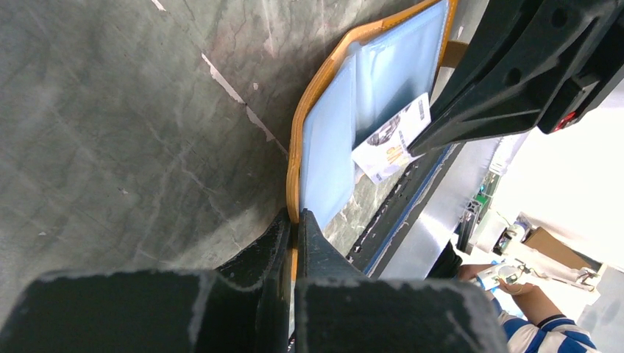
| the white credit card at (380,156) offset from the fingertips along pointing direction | 5.9 centimeters |
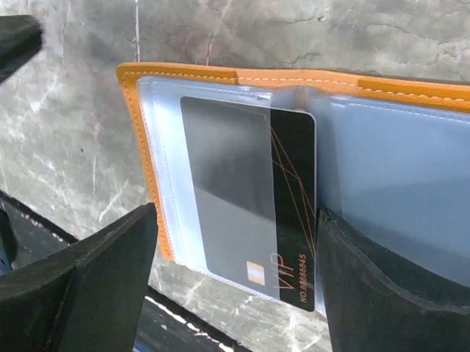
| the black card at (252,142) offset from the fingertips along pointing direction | 1.5 centimeters |
